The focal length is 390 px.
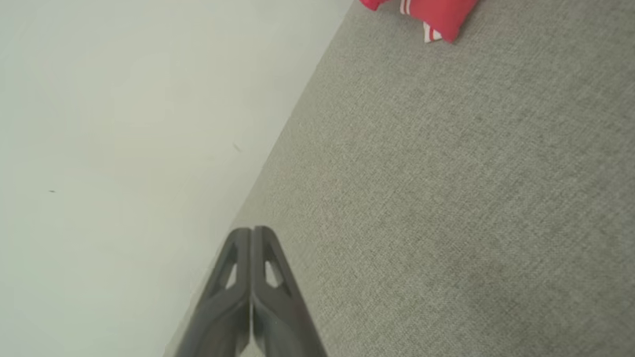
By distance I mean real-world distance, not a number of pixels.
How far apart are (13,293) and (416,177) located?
745 millimetres

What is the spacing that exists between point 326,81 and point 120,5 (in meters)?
0.310

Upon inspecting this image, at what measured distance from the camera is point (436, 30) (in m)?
0.234

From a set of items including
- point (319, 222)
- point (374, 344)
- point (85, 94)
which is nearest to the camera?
point (374, 344)

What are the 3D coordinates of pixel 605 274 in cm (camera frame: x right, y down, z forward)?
(9.5, 3.2, 13.5)

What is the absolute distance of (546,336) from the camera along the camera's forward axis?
0.140 meters

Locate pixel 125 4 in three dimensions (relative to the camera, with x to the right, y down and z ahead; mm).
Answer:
(-251, -228, 504)

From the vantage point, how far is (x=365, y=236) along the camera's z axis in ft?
0.791

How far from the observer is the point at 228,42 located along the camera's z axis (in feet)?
1.813

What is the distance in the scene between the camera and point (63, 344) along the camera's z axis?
675 millimetres

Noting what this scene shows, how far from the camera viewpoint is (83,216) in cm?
59.3

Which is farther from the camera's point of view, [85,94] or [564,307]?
[85,94]

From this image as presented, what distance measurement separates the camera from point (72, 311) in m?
0.653

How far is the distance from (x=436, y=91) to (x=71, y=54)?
49.7cm

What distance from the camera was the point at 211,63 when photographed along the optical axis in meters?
0.557

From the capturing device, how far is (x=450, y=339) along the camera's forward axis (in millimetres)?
167

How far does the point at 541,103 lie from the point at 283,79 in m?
0.449

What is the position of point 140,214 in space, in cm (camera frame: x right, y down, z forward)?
(-29.6, 5.8, 61.4)

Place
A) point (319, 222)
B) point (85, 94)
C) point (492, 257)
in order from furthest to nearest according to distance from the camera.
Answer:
point (85, 94) → point (319, 222) → point (492, 257)

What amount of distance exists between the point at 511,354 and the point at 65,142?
0.613m

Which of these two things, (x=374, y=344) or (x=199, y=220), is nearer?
(x=374, y=344)

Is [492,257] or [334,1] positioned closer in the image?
[492,257]

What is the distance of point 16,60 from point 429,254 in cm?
58.4
